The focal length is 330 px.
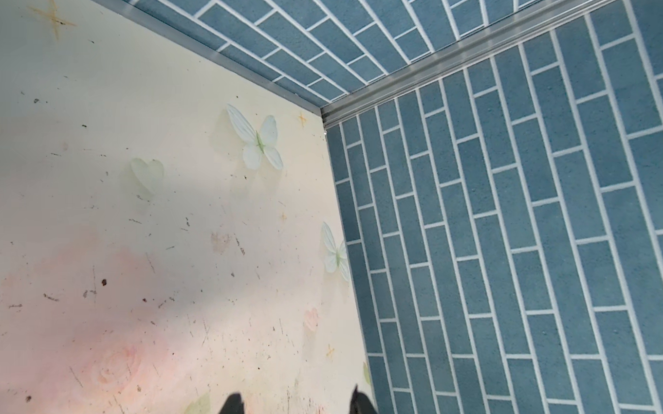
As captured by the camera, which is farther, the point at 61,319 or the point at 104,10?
the point at 104,10

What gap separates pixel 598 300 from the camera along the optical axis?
1.686ft

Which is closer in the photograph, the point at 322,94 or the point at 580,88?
the point at 580,88

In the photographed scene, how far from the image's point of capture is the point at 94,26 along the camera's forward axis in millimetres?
281

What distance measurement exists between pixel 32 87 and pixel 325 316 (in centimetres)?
43.7

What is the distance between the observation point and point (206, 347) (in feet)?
1.02

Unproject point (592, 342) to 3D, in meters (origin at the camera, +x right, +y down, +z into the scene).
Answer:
(0.372, 0.185, 0.515)

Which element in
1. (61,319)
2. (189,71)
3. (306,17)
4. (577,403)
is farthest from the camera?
(577,403)

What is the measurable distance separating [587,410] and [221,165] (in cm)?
61.2

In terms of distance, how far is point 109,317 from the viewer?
9.40 inches

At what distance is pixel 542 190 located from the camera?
551 mm

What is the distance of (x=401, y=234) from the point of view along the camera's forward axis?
0.65 meters

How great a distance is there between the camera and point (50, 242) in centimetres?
21.6

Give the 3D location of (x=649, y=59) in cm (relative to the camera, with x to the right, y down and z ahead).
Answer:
(42.3, -18.5, 50.5)

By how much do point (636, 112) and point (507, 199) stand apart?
0.602 feet

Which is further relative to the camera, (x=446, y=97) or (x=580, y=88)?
(x=446, y=97)

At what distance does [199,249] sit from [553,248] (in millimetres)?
520

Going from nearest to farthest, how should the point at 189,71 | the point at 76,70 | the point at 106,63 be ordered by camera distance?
the point at 76,70
the point at 106,63
the point at 189,71

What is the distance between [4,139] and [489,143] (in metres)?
0.62

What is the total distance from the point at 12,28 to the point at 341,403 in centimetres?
55.4

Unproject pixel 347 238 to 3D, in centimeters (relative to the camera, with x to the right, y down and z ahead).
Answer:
(2.8, 6.7, 70.8)

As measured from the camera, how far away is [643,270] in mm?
495

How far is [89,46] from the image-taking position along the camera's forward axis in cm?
27.3
